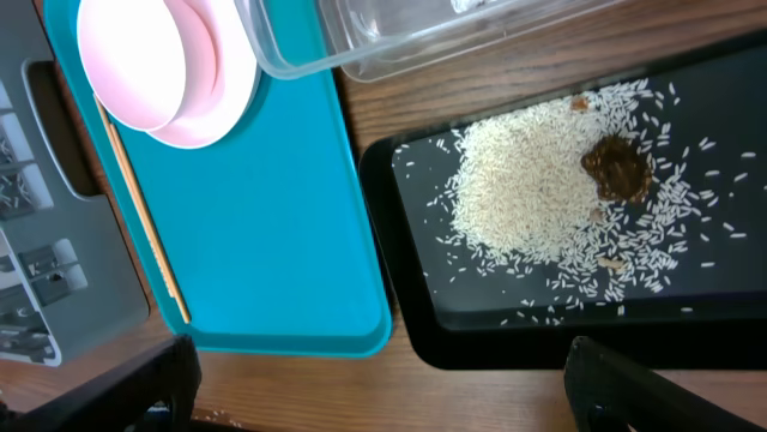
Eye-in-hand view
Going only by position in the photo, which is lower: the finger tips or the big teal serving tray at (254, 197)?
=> the finger tips
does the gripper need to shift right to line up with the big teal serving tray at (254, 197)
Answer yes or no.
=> no
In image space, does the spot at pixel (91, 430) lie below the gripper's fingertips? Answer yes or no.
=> yes
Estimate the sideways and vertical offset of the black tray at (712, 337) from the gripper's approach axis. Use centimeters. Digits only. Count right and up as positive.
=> [21.8, -10.8]
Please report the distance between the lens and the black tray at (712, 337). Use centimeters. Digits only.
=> 25.4
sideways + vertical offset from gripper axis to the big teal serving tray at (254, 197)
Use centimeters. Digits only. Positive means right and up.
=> [-12.3, -6.9]
